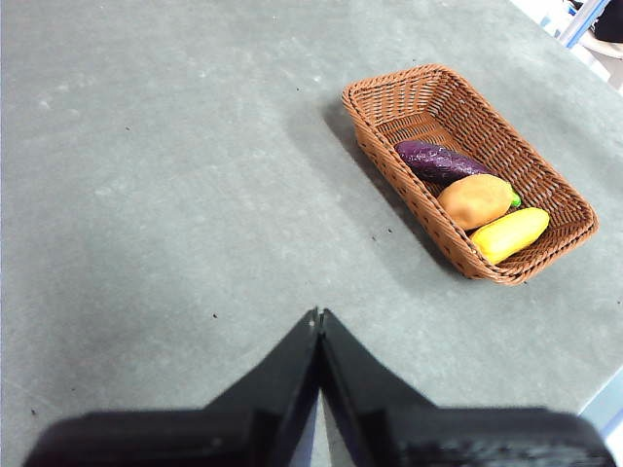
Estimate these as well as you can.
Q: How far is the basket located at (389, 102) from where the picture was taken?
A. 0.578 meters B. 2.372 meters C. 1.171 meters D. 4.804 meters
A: A
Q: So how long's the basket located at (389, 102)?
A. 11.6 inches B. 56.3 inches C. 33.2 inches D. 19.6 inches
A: A
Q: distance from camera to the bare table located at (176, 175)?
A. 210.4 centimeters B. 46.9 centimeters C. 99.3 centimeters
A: B
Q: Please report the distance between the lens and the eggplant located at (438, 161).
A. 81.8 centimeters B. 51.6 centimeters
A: B
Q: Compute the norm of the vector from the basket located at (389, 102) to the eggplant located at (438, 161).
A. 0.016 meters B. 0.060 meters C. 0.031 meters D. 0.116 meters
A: D
